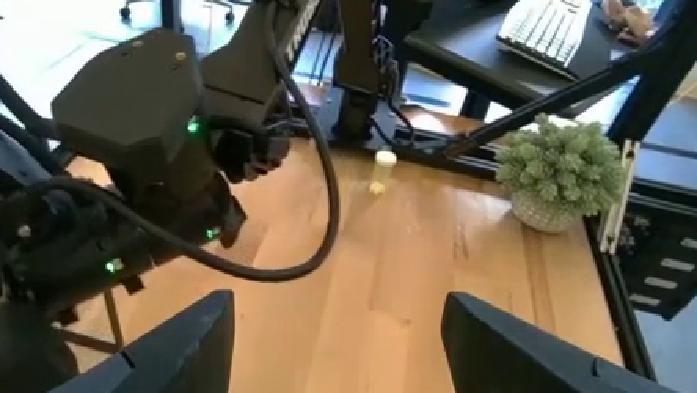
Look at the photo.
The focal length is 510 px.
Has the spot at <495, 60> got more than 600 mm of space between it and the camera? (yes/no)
Yes.

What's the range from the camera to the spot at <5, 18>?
Depth: 2887 mm.

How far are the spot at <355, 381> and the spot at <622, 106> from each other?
About 530 mm apart.

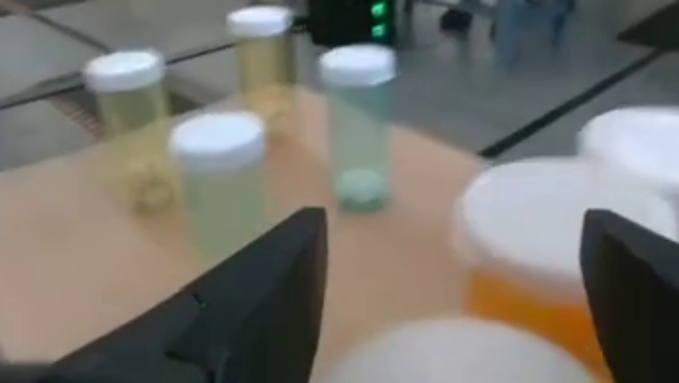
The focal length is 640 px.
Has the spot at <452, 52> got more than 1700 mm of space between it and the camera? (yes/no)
Yes.

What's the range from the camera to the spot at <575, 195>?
Depth: 141 mm.

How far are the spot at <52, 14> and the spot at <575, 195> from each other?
About 4224 mm apart.

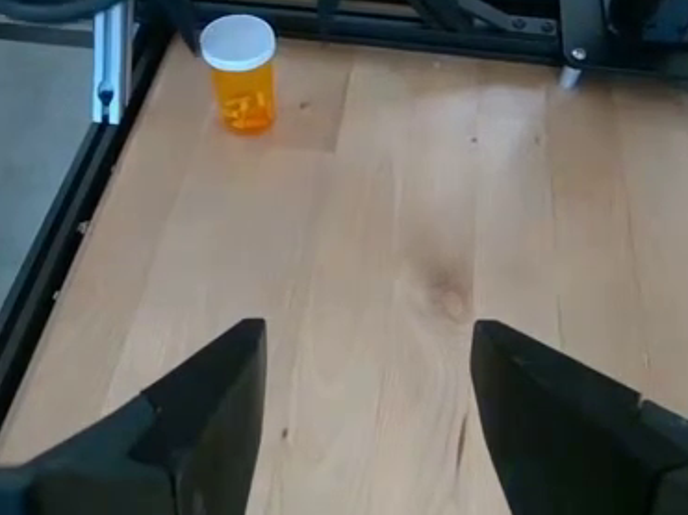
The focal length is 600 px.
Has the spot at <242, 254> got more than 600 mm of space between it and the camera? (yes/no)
No.

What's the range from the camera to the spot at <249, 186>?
Depth: 380 mm.

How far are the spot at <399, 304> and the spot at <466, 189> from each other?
About 96 mm apart.

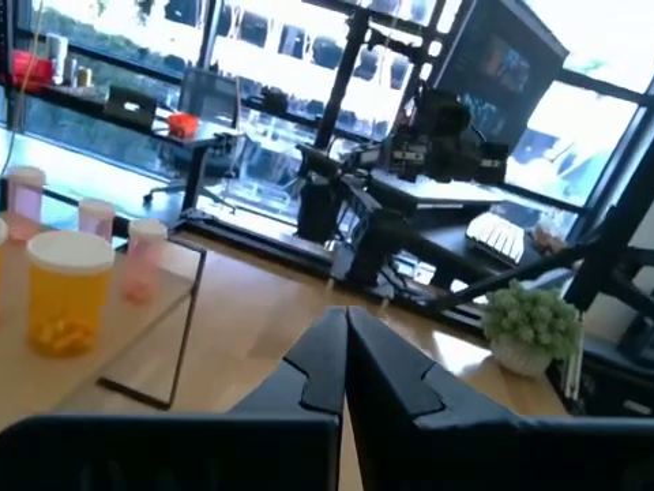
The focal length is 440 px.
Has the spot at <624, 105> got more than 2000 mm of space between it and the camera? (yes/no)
Yes.

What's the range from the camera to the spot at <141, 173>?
Depth: 3468 mm.

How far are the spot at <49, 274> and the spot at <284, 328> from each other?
About 440 mm apart.

